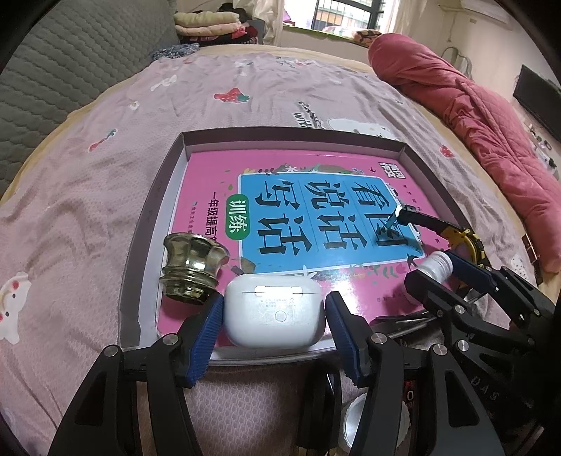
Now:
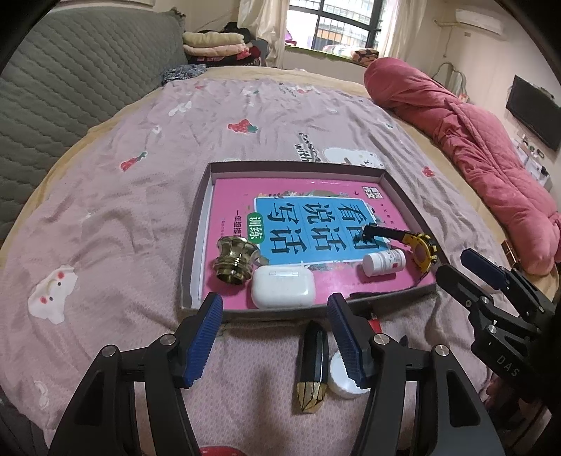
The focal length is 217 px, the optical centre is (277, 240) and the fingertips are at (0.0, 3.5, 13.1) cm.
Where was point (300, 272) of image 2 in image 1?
[301, 284]
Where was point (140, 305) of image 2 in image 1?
[80, 333]
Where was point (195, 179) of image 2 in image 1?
[164, 154]
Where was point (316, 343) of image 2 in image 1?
[323, 399]
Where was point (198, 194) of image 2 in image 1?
[160, 172]
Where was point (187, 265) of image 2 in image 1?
[131, 278]
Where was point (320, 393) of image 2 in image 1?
out of view
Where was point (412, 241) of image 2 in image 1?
[454, 236]
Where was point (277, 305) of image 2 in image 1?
[265, 342]
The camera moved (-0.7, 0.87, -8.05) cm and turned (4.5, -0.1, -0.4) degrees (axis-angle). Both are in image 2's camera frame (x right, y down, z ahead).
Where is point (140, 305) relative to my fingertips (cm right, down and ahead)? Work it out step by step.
In image 1: (80, 333)
Lens distortion: too large to triangulate
Depth by eye ≈ 17.0 cm
Right of the camera ≈ -13.0 cm
Down from the camera ≈ 6.2 cm
From the fingertips = (right, down, depth) − fingertips = (-13.0, 6.2, 17.0) − (0.0, 3.5, 13.1) = (-13.0, 2.7, 3.9) cm
Between the fingers? no
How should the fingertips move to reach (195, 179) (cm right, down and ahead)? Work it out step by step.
In image 1: (164, 154)
Lens distortion: too large to triangulate
Depth by eye ≈ 31.0 cm
Right of the camera ≈ -12.7 cm
Down from the camera ≈ -9.5 cm
From the fingertips = (right, down, depth) − fingertips = (-12.7, -9.5, 31.0) − (0.0, 3.5, 13.1) = (-12.7, -13.0, 17.9) cm
Between the fingers? no
